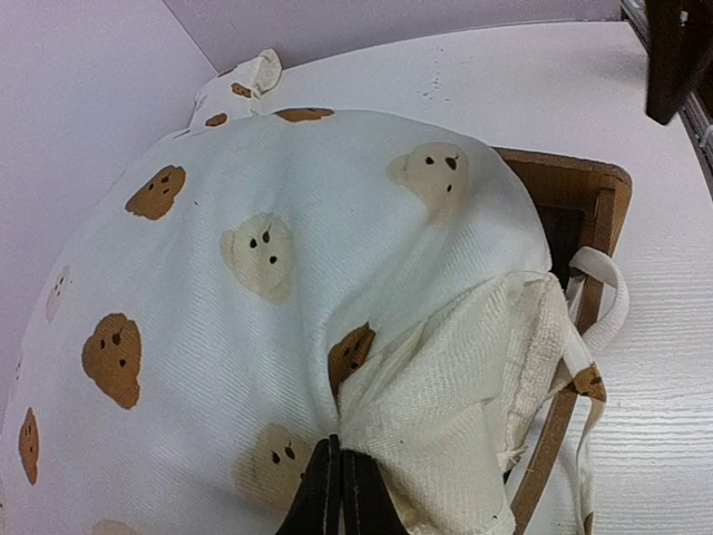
| depth reading for the cushion at column 279, row 256 | 14.7 cm. |
| depth reading for the surface at column 548, row 183 | 20.2 cm. |
| depth reading for the surface at column 668, row 223 | 24.0 cm. |
| depth reading for the surface at column 431, row 116 | 41.1 cm. |
| depth reading for the surface at column 87, row 145 | 45.4 cm. |
| depth reading for the surface at column 582, row 211 | 20.0 cm. |
| excess range of the surface at column 80, row 217 relative to the surface at column 418, row 140 | 30.2 cm. |
